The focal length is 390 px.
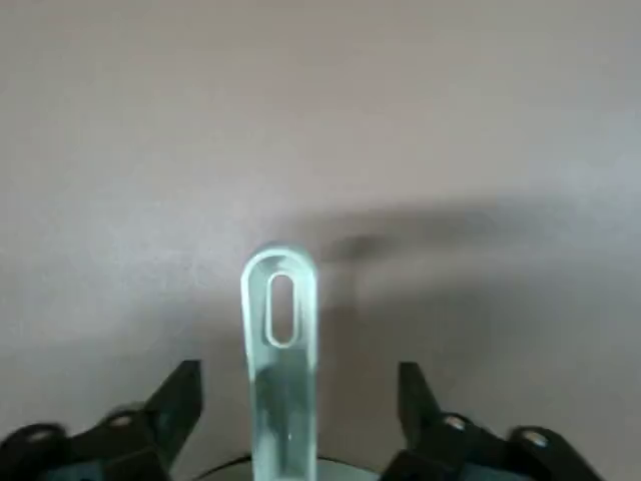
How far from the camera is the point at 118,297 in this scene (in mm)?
240

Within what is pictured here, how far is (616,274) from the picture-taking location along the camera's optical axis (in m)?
0.242

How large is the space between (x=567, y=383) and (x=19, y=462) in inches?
10.78

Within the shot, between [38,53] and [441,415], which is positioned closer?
[441,415]

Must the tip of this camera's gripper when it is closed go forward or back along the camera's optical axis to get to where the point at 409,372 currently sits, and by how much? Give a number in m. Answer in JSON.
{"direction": "back", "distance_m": 0.027}

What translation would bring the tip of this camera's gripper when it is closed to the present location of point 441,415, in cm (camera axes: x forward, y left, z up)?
(-5.3, -4.0, 0.6)

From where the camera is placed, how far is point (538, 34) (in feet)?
0.789

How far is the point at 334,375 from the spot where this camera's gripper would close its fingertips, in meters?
0.092

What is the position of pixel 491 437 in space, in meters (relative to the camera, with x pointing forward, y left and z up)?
(0.101, -0.044, -0.050)

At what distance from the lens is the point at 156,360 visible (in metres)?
0.241

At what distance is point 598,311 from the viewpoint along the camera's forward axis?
0.242 meters

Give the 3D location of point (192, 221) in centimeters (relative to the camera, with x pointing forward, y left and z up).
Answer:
(24.1, 8.0, 1.5)

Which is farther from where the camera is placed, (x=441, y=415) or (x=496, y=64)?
(x=496, y=64)

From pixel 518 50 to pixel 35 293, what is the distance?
1.106 feet

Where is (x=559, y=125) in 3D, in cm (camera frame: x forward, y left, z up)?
(24.1, -14.8, 7.5)

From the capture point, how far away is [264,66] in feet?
0.788

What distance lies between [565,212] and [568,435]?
14.0cm

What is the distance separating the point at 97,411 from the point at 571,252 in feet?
1.026

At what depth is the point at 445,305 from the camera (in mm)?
242

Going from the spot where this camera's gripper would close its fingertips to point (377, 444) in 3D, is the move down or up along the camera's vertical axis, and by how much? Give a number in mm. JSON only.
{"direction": "down", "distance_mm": 73}

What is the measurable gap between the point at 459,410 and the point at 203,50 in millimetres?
275

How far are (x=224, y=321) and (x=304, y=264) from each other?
0.120 metres

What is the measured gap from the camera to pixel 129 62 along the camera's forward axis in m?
0.240

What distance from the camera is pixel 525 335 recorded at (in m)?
0.242

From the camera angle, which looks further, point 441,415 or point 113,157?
point 113,157
